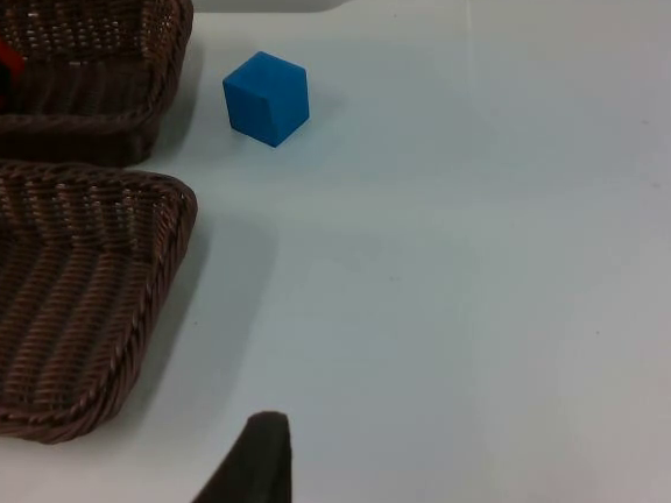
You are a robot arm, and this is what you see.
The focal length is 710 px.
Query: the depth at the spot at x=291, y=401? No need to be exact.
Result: It's 43cm away.
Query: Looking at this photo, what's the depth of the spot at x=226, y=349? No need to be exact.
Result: It's about 46cm away.
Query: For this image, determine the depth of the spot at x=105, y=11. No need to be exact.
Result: Roughly 63cm.
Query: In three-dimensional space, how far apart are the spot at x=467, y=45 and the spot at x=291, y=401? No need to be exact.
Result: They're about 40cm apart.
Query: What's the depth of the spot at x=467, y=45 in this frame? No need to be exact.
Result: Close to 67cm.
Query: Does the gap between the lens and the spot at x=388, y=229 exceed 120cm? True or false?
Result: False.
